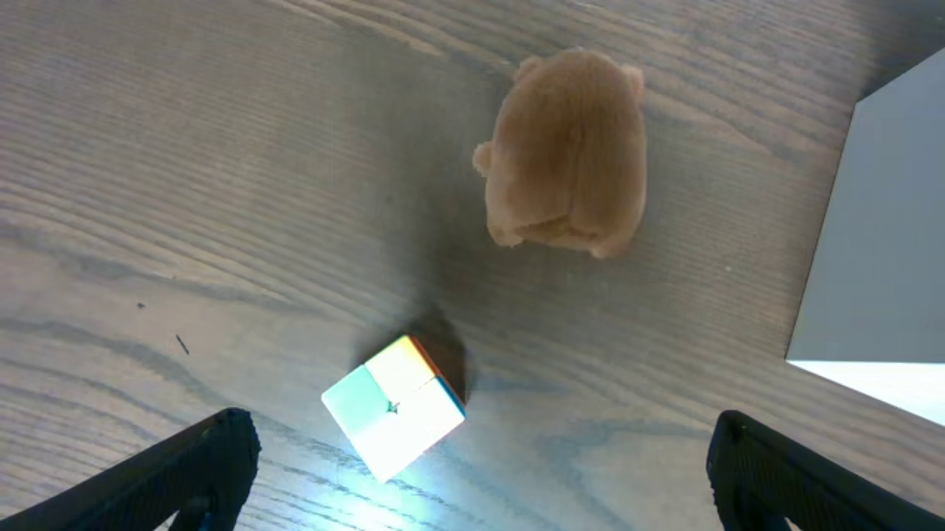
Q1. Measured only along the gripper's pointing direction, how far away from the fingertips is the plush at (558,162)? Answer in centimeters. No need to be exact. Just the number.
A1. 15

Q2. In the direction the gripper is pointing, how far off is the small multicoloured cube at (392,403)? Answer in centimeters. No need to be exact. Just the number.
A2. 10

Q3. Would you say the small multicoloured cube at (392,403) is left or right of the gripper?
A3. left

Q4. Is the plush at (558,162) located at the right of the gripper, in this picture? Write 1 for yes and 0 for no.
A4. 1

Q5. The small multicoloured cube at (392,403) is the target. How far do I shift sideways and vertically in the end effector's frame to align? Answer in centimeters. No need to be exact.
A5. 4 to the left / 8 down

